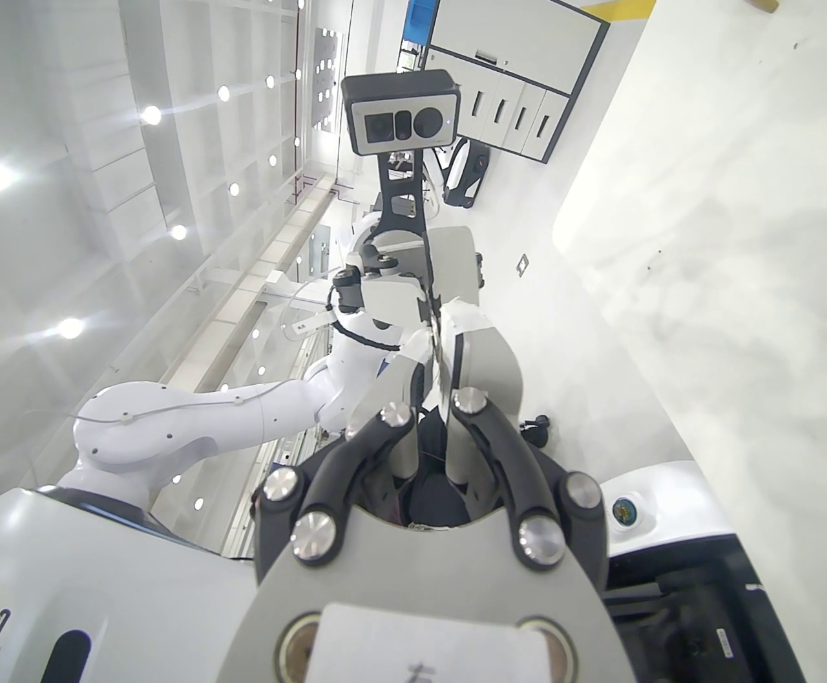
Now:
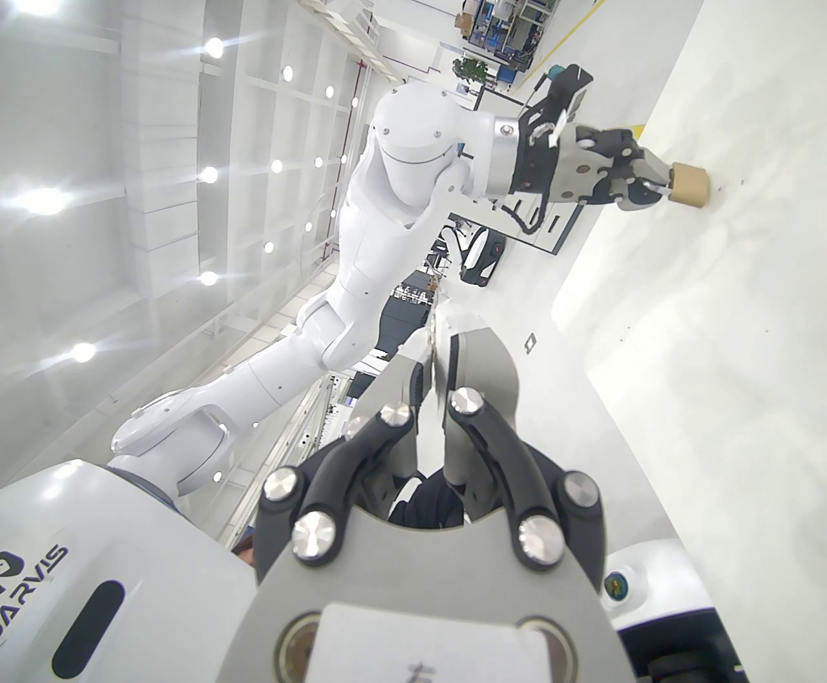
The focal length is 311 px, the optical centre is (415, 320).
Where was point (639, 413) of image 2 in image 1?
[678, 363]
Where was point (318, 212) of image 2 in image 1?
[281, 142]
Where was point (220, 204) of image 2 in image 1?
[171, 147]
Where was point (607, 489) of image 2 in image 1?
[607, 407]
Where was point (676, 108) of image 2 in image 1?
out of view
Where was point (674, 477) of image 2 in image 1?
[728, 449]
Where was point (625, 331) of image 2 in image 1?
[657, 255]
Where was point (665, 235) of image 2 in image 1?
[716, 117]
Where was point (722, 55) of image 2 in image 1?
out of view
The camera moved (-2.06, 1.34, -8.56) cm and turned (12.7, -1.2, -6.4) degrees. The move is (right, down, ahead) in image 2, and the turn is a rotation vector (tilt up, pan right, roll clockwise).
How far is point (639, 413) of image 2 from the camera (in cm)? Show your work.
In image 1: (678, 363)
Lens distortion: too large to triangulate
Depth by eye ≈ 29.8 cm
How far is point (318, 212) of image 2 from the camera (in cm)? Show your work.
In image 1: (281, 142)
Lens distortion: small
Without the rotation = (281, 142) rotated by (-12.7, 1.2, 6.4) degrees = (316, 214)
Disparity in x = 316 − 318 = -2 px, too small to triangulate
Depth by eye ≈ 594.4 cm
